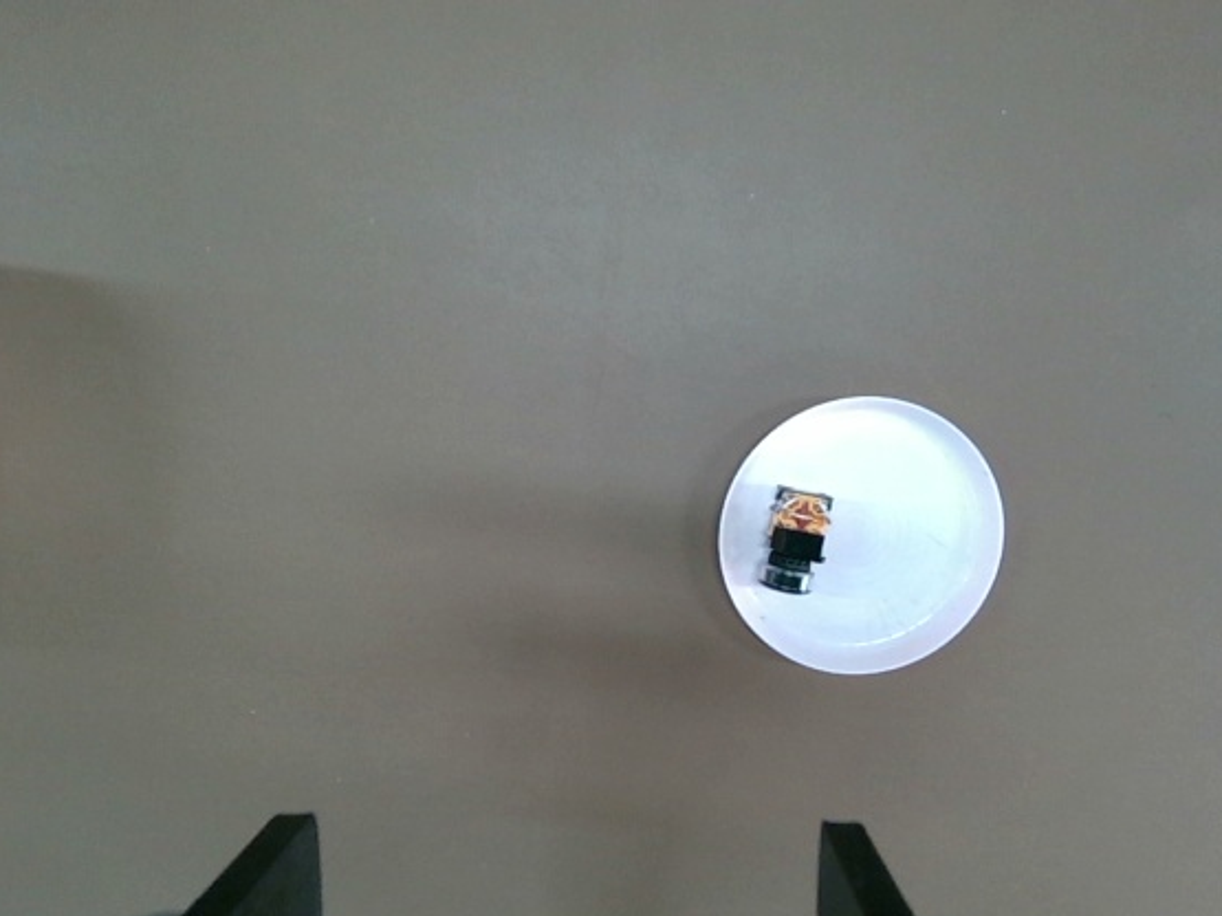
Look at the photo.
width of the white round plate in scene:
19 cm
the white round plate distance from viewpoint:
57 cm
